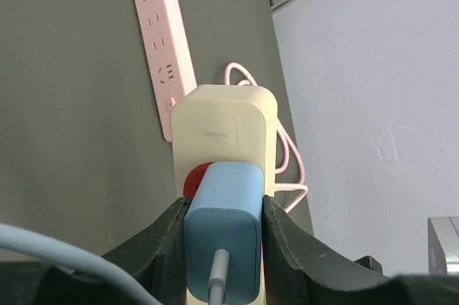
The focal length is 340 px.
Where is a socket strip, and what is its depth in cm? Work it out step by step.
Pixel: (158, 7)
Endpoints: (146, 53), (188, 44)
Apparent size = sqrt((188 - 146)**2 + (53 - 44)**2) = 43 px
True size ~ 4.9 cm
Distance from the camera = focal length * true size / apparent size = 340 * 4.9 / 43 = 38.7 cm
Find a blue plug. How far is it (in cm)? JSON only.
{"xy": [223, 217], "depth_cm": 12.0}
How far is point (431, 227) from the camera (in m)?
0.180
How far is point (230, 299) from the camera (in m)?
0.129
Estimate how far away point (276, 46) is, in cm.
59.1
